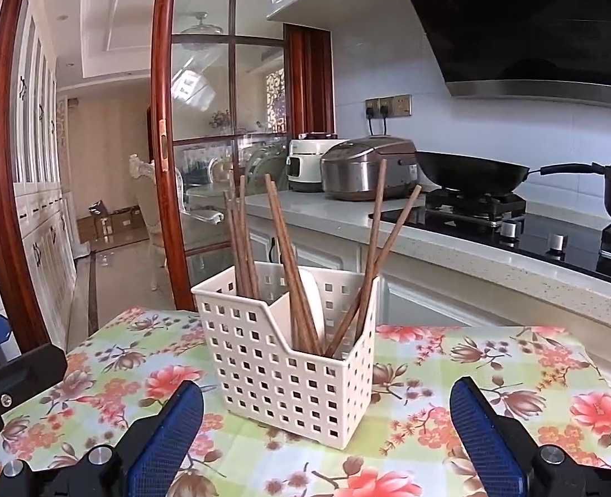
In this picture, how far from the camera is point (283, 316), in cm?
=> About 29.4 centimeters.
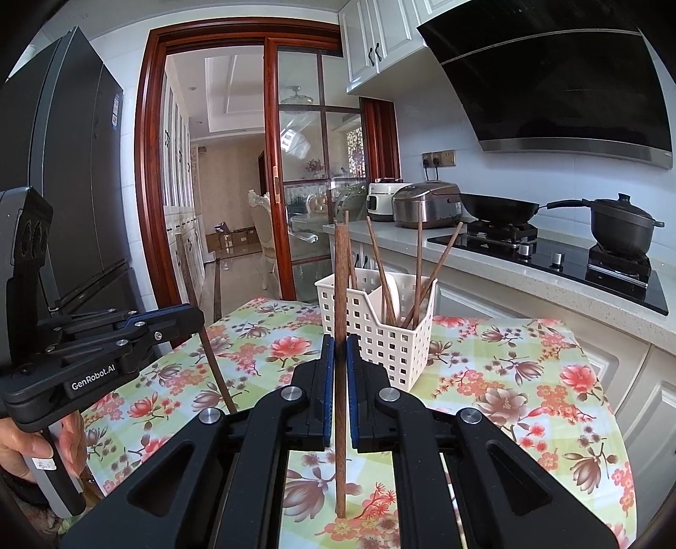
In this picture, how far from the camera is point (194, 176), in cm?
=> About 433.1 centimeters.
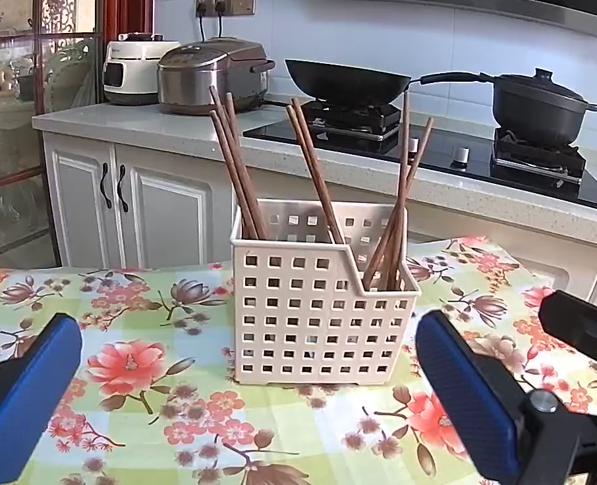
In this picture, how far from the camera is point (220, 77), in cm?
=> About 102.6 centimeters.
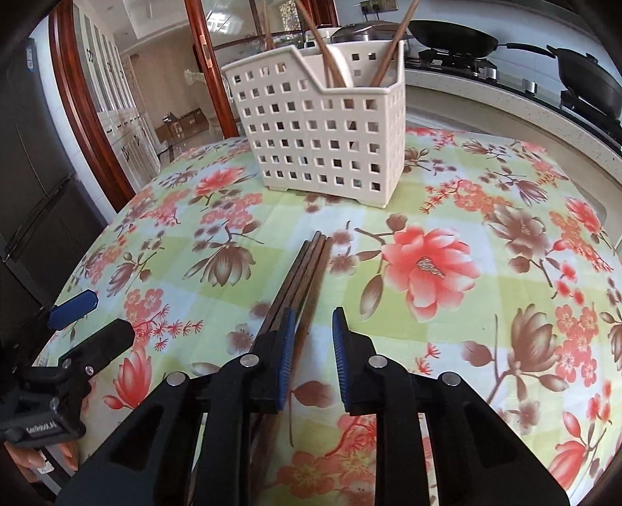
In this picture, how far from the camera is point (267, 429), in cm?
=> About 10.5 centimeters.
